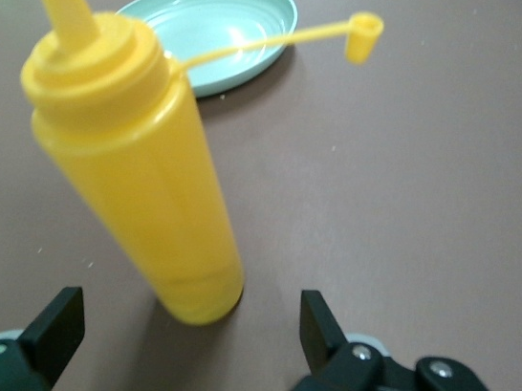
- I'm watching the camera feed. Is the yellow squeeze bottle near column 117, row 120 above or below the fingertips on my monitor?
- above
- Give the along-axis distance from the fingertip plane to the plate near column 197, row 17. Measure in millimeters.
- 259 millimeters
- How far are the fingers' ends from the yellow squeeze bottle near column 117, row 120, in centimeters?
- 10.3 centimeters
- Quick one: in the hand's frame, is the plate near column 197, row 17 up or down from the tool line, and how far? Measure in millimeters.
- up 188 millimeters
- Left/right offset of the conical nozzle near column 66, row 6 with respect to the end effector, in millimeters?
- left 25 millimeters
